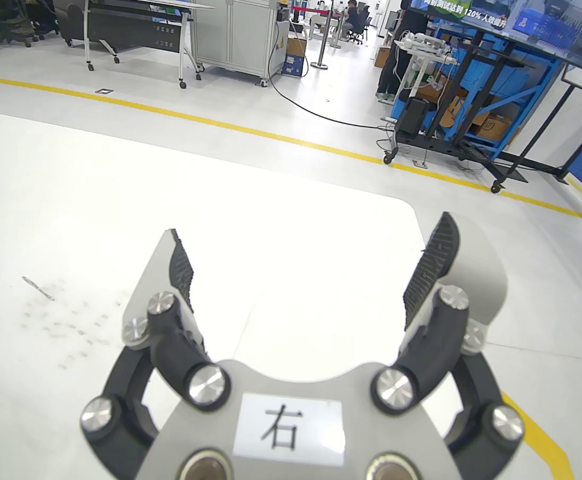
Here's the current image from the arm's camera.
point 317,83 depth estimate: 335 cm
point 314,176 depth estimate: 178 cm
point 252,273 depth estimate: 34 cm
